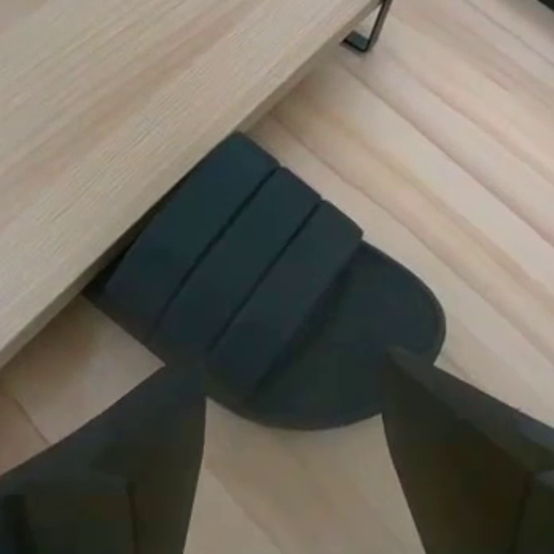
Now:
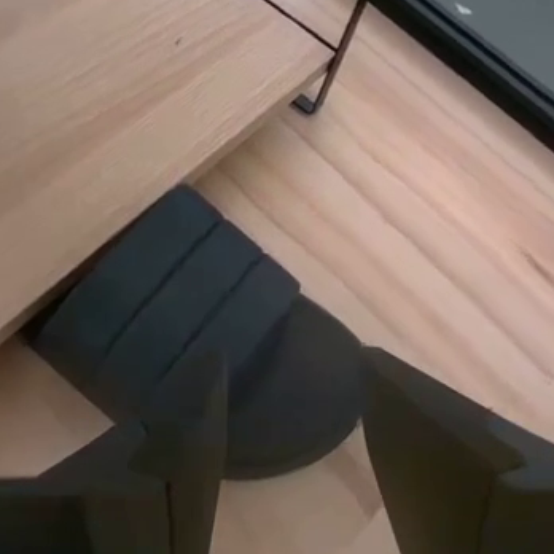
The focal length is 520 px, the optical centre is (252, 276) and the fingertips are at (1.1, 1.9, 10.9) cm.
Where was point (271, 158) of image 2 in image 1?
[324, 101]
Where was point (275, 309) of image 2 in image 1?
[337, 258]
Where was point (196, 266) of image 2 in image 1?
[251, 218]
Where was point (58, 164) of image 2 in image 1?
[106, 124]
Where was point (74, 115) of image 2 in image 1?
[120, 71]
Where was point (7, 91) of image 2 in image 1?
[52, 52]
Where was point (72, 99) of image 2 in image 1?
[117, 54]
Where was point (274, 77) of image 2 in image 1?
[324, 14]
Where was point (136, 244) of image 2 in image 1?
[190, 197]
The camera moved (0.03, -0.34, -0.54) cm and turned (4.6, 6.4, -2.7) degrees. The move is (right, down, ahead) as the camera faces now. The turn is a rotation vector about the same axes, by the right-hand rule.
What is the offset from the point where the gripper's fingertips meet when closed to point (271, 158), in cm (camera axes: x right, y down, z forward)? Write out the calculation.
In image 1: (324, 101)
Lens distortion: small
Without the rotation = (324, 101) rotated by (-4.6, -6.4, 2.7) degrees = (271, 150)
Parallax in y = 150 - 158 = -8 px, too small to triangulate
Depth by eye ~ 31.9 cm
Right of the camera = (x - centre x) * depth / focal length = (271 - 252) * 31.9 / 520 = 1.2 cm
Down from the camera = (y - centre y) * depth / focal length = (158 - 276) * 31.9 / 520 = -7.2 cm
Offset = (right, down, depth) - fingertips = (1.2, -7.2, 31.9) - (1.1, 1.9, 10.9) = (0.1, -9.1, 21.0) cm
Would closing now pinch that exact spot? no
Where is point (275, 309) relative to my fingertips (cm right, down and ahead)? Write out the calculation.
In image 1: (337, 258)
Lens distortion: small
Without the rotation = (337, 258) rotated by (-4.6, -6.4, 2.7) degrees = (278, 302)
Parallax in y = 302 - 309 = -7 px, too small to triangulate
Depth by eye ~ 22.3 cm
Right of the camera = (x - centre x) * depth / focal length = (275 - 252) * 22.3 / 520 = 1.0 cm
Down from the camera = (y - centre y) * depth / focal length = (309 - 276) * 22.3 / 520 = 1.4 cm
Offset = (right, down, depth) - fingertips = (1.0, 1.4, 22.3) - (1.1, 1.9, 10.9) = (-0.1, -0.5, 11.4) cm
Would closing now pinch that exact spot? no
